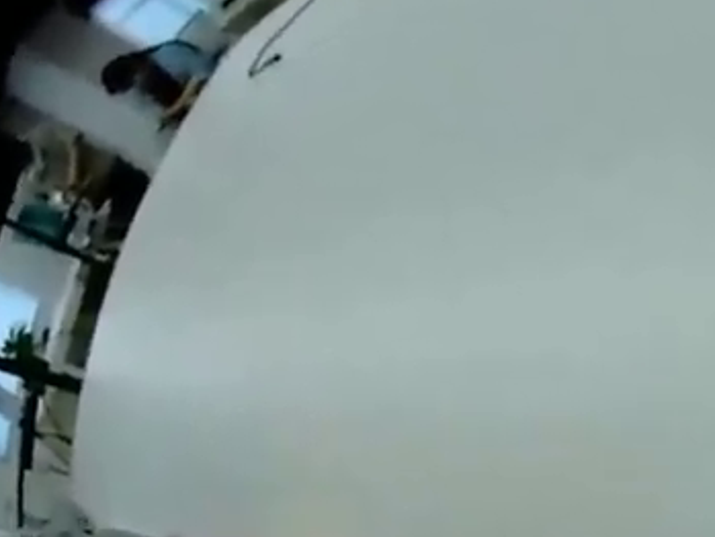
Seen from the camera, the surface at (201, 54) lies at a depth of 202 cm.
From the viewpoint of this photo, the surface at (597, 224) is 14 cm away.
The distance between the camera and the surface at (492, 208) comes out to 18 cm.
